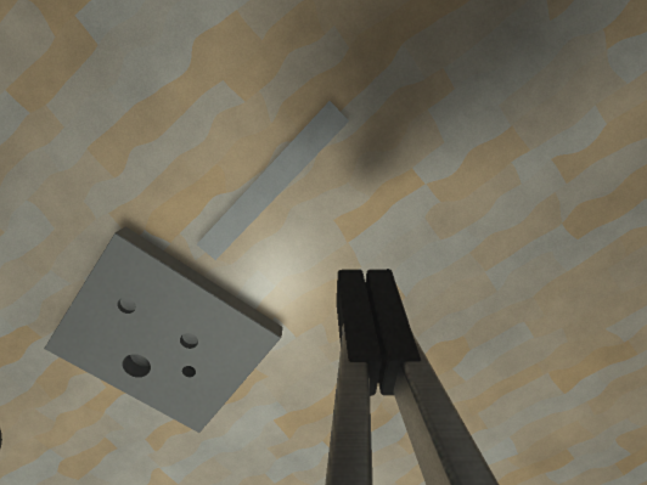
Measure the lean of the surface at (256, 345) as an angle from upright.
90°.
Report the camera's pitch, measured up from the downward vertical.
21°.
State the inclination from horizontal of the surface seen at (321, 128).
0°.
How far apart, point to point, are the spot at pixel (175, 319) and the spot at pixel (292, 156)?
5 inches.
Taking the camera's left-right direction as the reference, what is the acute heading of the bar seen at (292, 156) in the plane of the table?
45°.
